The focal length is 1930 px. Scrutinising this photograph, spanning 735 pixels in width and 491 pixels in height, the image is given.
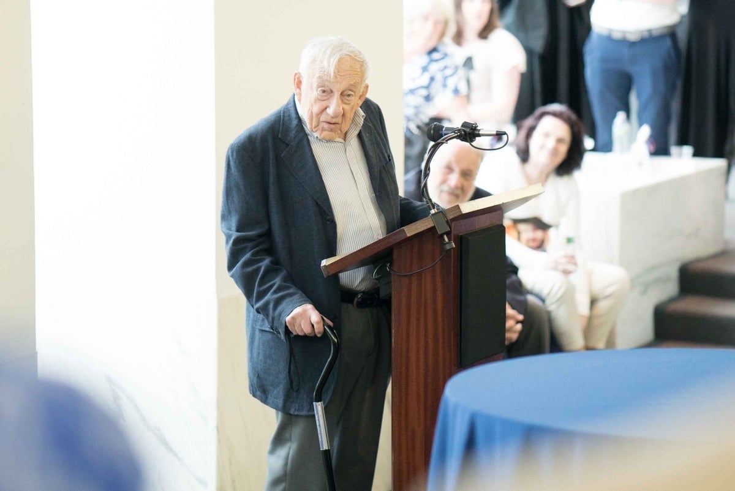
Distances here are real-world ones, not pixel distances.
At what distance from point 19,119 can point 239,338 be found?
67.7 inches

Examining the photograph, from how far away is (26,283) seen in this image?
16.6 feet

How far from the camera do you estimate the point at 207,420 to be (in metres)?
6.59

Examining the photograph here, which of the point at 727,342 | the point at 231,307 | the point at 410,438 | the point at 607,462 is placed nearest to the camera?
the point at 607,462

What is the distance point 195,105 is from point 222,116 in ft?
0.42

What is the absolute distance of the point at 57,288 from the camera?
24.4 ft

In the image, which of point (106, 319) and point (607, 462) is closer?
point (607, 462)

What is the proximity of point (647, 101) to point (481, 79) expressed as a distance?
2.77ft

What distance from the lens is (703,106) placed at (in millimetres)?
9133

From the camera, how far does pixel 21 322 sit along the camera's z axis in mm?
4383

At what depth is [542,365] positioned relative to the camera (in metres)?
4.43

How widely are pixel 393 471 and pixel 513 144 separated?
5.05 m

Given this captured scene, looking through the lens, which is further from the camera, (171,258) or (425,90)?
(425,90)

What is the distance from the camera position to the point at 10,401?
64.2 inches

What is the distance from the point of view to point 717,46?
29.6 feet

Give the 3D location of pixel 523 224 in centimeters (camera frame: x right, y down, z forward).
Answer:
(77, -10, 946)

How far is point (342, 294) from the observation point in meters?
4.87

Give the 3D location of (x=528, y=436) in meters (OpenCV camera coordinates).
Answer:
(0.30, 0.36, 3.58)

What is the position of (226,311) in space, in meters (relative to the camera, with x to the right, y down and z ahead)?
(-0.47, 0.22, 6.46)

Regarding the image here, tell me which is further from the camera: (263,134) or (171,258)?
(171,258)

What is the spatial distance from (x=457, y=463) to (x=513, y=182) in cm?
564

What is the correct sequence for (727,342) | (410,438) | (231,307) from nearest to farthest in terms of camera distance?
(410,438) → (231,307) → (727,342)

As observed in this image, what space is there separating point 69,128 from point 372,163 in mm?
2449
